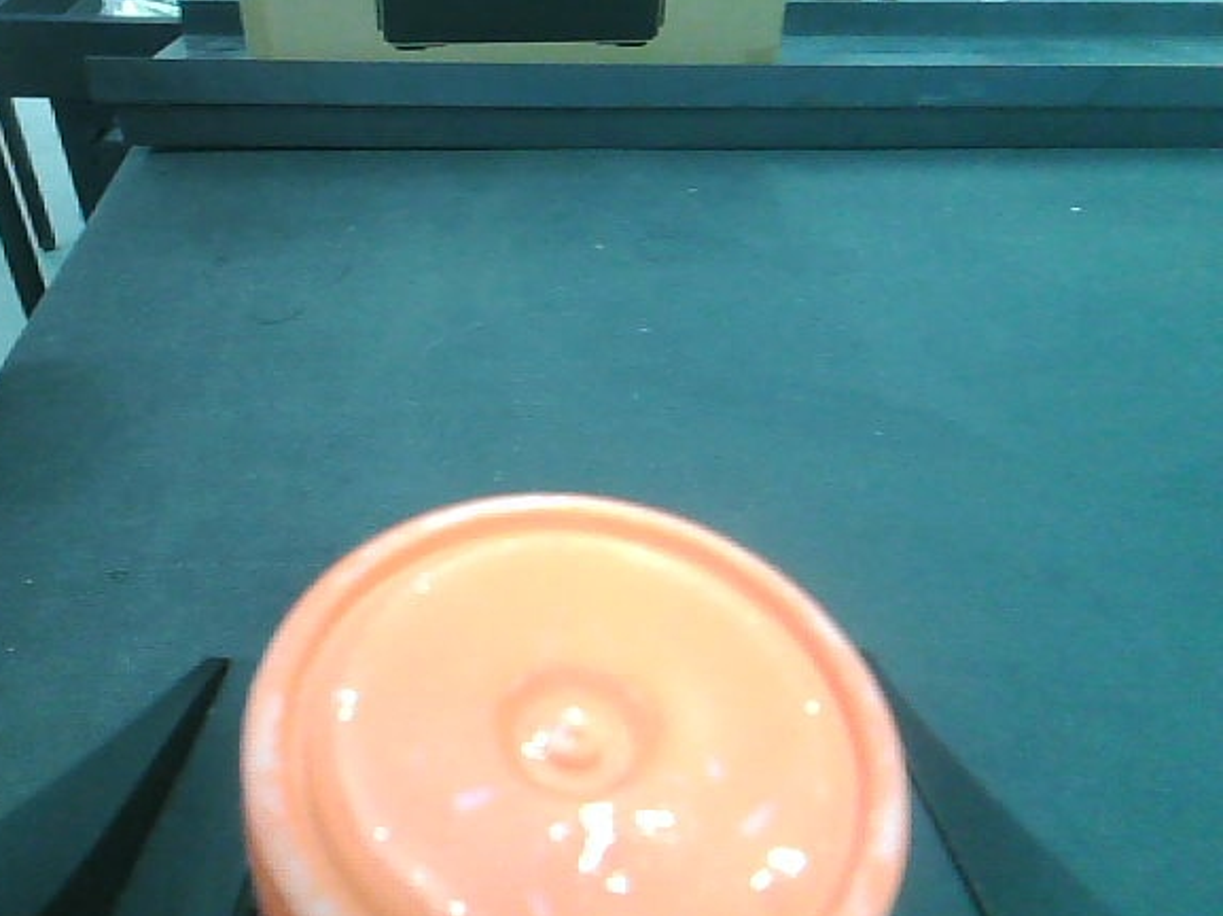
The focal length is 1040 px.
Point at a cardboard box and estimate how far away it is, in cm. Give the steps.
Position in the image: (575, 13)
Edge pixels: (242, 12), (783, 12)
Size in pixels = 783 - 242 = 541 px
True size ≈ 45.5 cm
Depth = focal length * true size / size in pixels = 1040 * 45.5 / 541 = 87.5 cm
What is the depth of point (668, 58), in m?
0.921
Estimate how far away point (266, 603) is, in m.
0.532
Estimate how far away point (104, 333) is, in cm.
72.2
